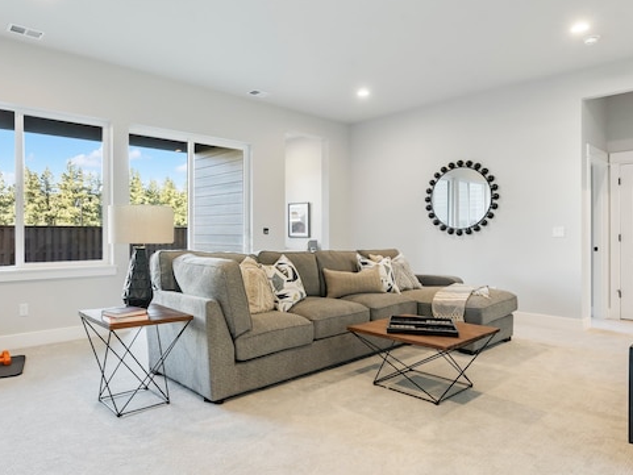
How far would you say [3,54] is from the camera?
3788 mm

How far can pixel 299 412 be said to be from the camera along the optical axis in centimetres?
262

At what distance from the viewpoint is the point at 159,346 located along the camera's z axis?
3.18 meters

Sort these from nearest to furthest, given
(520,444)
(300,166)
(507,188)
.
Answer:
(520,444), (507,188), (300,166)

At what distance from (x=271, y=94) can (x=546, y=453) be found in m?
4.76

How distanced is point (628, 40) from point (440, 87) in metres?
1.84

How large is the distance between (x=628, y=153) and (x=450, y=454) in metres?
5.02

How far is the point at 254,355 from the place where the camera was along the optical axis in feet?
9.43

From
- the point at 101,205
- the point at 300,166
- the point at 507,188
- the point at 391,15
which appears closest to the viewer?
the point at 391,15

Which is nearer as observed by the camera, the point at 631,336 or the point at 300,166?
the point at 631,336

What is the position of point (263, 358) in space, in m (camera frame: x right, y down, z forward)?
(-0.35, 0.80, 2.96)

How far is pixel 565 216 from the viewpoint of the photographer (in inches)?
206

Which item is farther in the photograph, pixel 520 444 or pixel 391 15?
pixel 391 15

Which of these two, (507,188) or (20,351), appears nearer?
(20,351)

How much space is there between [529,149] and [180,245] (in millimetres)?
4270

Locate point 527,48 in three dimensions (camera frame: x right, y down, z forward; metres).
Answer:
(1.99, -1.81, 4.48)

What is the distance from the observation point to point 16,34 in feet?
12.3

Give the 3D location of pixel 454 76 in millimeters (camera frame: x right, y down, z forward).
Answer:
(1551, -1827, 5256)

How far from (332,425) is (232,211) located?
3.80 metres

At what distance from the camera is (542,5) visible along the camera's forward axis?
3.63 meters

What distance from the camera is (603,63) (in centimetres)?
494

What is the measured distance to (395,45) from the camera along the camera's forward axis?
4321 mm

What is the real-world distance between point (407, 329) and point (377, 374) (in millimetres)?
513
